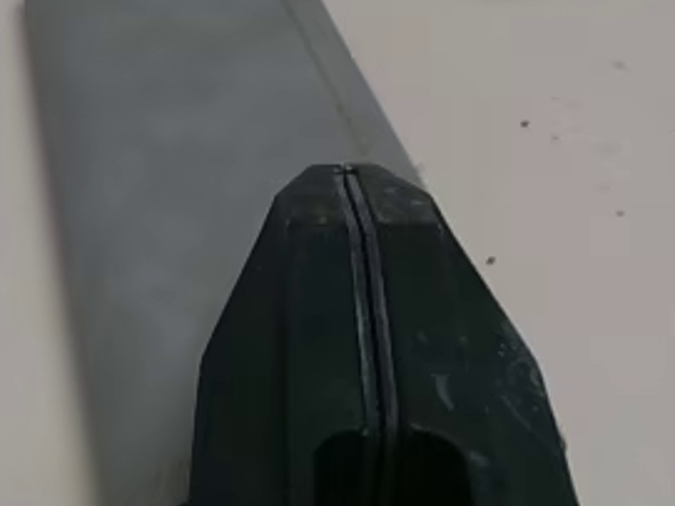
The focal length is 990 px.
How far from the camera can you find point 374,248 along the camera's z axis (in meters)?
0.099

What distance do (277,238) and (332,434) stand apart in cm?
2.8

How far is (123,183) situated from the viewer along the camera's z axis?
14.9 centimetres

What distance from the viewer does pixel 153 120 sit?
0.157m

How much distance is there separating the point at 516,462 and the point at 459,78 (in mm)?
147

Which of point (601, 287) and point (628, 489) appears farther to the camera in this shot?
point (601, 287)

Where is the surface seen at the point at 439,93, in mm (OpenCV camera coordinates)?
(22, -35, 212)

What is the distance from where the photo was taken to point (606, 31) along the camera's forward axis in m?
0.227

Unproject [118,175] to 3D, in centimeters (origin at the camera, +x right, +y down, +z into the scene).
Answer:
(-3.4, -1.2, 15.1)

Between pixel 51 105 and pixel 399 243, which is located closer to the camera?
pixel 399 243

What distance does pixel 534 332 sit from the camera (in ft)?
0.560

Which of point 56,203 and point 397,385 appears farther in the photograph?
point 56,203

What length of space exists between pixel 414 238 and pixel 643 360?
81 millimetres

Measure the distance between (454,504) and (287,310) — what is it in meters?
0.023

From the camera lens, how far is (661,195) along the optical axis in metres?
0.192

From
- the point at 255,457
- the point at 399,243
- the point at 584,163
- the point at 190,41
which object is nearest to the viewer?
the point at 255,457

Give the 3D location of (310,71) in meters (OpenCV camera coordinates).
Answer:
(-0.005, -0.031, 0.162)

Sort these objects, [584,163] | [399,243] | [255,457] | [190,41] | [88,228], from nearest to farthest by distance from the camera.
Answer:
[255,457]
[399,243]
[88,228]
[190,41]
[584,163]

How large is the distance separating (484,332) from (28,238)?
0.116m

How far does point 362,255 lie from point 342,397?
0.020 m

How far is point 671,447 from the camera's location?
0.157 meters

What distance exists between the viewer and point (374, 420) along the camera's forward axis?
0.264 feet

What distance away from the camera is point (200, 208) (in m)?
0.143
